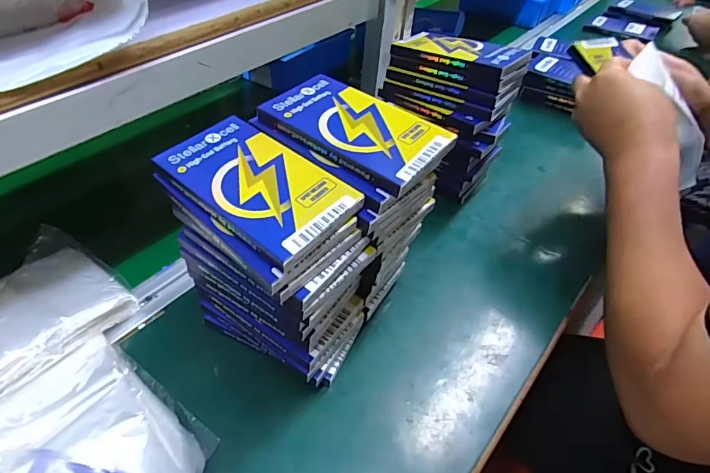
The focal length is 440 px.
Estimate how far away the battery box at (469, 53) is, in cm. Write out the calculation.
Edges: (393, 44), (525, 65)
Real span ≈ 15.1 cm
Span in pixels = √((525 − 393)² + (65 − 44)²) = 134 px
Distance = focal length × real span ÷ span in pixels = 440 × 15.1 ÷ 134 = 49.6 cm
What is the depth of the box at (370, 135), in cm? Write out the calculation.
Edges: (281, 93), (433, 169)
Real span ≈ 12.9 cm
Span in pixels = √((433 − 281)² + (169 − 93)²) = 170 px
Distance = focal length × real span ÷ span in pixels = 440 × 12.9 ÷ 170 = 33.4 cm
